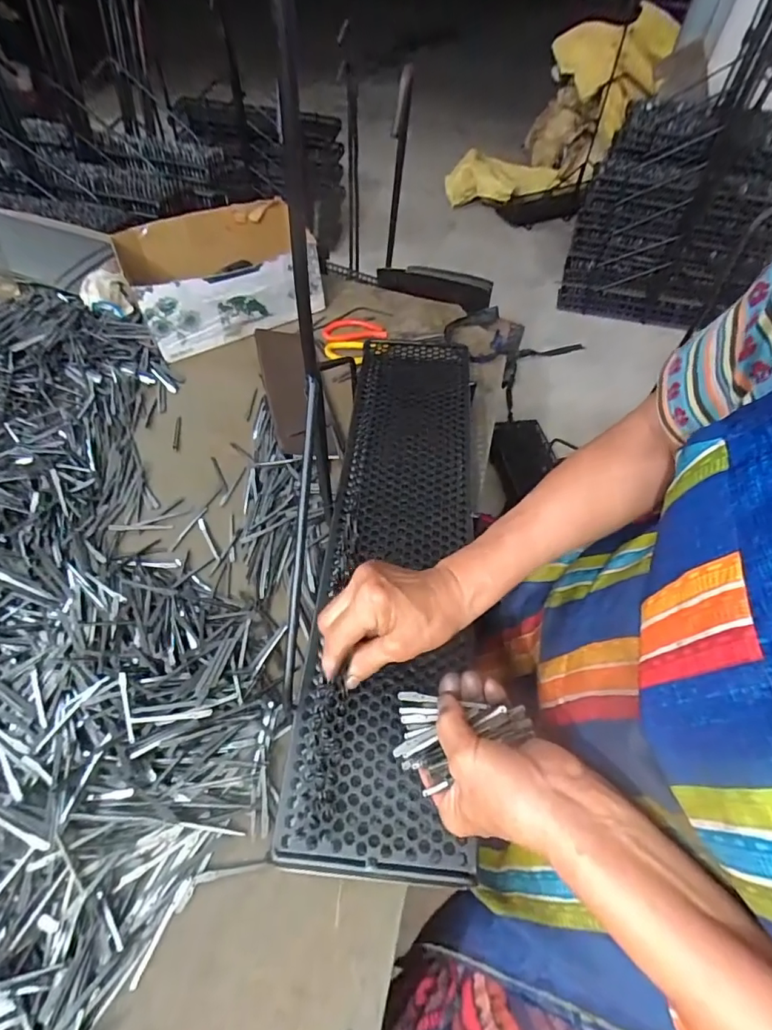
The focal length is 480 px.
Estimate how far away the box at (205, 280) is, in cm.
78.9
